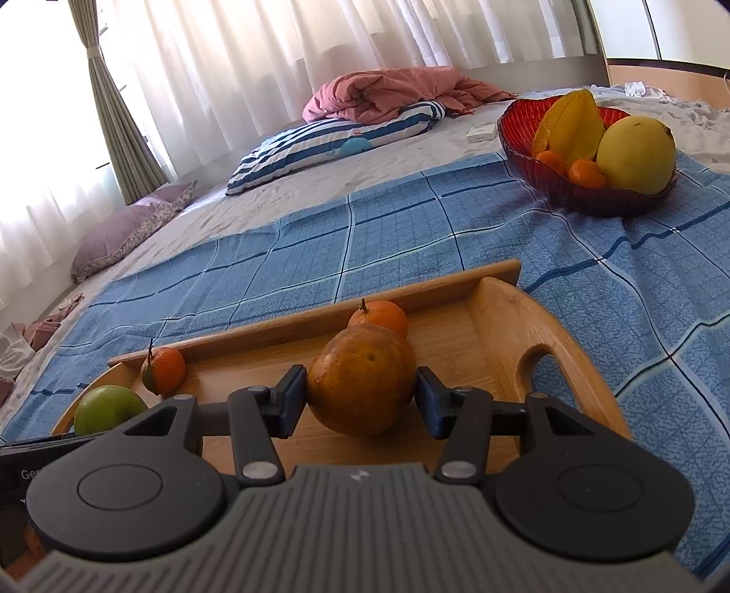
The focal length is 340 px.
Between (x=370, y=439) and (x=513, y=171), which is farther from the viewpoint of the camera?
(x=513, y=171)

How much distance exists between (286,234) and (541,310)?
1.198 feet

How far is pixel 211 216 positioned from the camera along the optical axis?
34.28 inches

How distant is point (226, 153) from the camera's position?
1.452 meters

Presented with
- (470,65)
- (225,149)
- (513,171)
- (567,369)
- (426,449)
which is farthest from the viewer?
(225,149)

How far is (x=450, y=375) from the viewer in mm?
172

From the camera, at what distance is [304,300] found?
0.978 feet

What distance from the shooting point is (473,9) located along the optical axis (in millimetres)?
1042

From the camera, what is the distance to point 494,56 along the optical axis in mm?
1146

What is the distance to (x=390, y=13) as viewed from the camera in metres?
1.104

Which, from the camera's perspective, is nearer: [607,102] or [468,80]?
[607,102]

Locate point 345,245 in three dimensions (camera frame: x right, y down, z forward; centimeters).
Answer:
(-1.7, -4.9, 36.6)

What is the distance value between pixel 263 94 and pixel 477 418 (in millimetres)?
1598

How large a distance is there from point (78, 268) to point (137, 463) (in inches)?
58.27

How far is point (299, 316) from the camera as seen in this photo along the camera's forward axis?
9.26 inches

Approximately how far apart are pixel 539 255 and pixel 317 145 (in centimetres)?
82.1

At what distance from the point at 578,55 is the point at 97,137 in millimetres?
2377

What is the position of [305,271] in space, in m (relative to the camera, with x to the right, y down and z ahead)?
(-0.057, -0.019, 0.344)

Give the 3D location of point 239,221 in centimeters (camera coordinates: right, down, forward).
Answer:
(-25.8, -14.6, 68.3)

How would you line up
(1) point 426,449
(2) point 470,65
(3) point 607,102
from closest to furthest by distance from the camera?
(1) point 426,449 → (3) point 607,102 → (2) point 470,65

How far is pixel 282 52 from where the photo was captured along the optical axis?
47.26 inches

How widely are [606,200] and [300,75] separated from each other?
1423mm

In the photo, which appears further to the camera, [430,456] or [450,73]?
[450,73]
